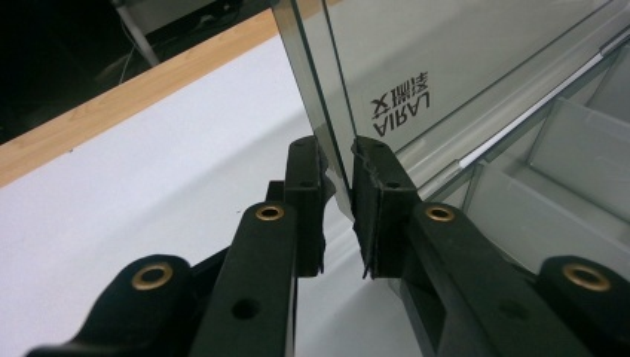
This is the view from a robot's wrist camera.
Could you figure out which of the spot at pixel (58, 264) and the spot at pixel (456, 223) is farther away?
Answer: Looks like the spot at pixel (58, 264).
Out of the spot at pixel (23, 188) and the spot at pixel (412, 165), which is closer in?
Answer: Going with the spot at pixel (412, 165).
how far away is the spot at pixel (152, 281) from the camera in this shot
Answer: Depth: 6.1 centimetres.
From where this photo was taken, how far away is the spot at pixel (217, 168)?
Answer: 19.7 centimetres, roughly.
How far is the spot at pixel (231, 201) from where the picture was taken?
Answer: It's roughly 17.9 centimetres from the lens.
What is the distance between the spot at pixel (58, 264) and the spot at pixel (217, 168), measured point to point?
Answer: I'd say 9.8 centimetres.
